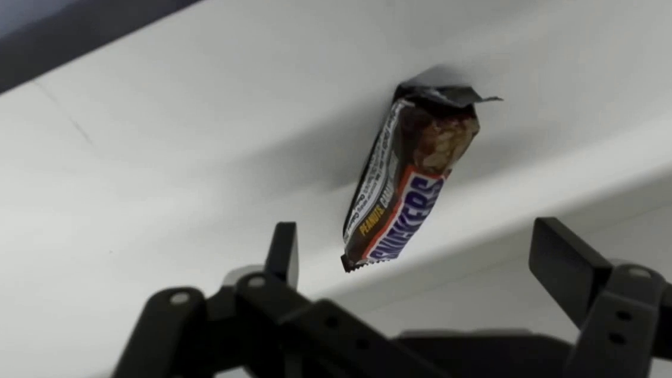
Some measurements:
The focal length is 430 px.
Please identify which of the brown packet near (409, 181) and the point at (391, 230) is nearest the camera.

brown packet near (409, 181)

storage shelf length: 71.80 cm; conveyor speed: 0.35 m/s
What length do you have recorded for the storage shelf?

The storage shelf is recorded as 71.80 cm long.

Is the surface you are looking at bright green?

No, it's white.

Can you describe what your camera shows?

A small Snickers bar in a brown wrapper lies on a white surface, with the black fingers of your gripper at the bottom of the view.

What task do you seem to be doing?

Picking up a small candy bar

